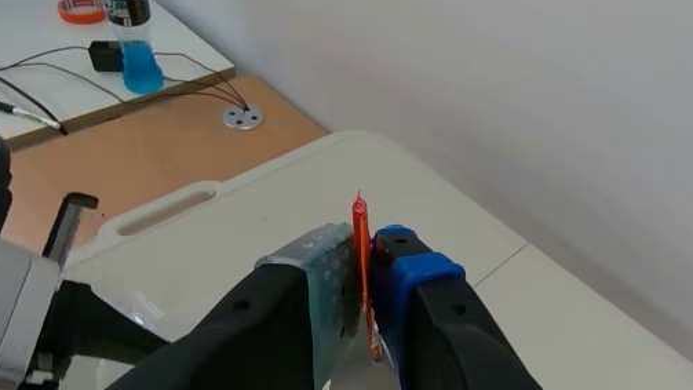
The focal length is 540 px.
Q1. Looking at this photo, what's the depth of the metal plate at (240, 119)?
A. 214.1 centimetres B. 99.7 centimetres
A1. B. 99.7 centimetres

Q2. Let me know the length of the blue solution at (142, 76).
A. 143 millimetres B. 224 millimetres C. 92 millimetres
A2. C. 92 millimetres

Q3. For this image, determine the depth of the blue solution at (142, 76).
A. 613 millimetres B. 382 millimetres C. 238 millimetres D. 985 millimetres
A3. D. 985 millimetres

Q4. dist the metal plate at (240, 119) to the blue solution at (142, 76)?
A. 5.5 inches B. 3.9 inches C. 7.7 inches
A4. C. 7.7 inches

